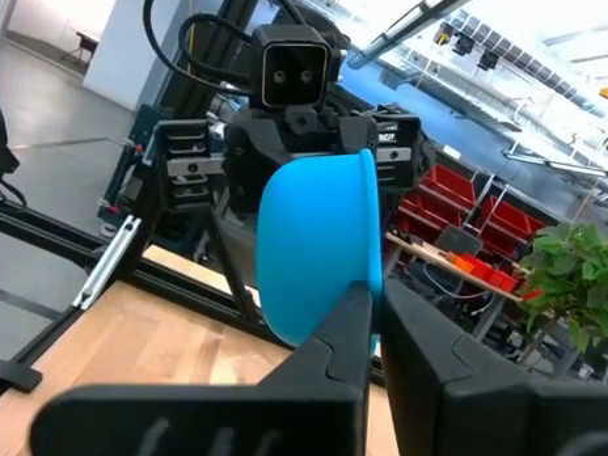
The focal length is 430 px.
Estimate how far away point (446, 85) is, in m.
4.826
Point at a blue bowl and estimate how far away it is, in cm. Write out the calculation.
Pixel: (317, 241)
Edges: (255, 253), (378, 244)
Apparent size = √((378 − 255)² + (253 − 244)²) = 123 px
Real size ≈ 3.4 cm
Distance from the camera = focal length × real size / apparent size = 430 × 3.4 / 123 = 11.9 cm
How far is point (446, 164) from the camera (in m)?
4.836
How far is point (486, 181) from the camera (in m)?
4.834
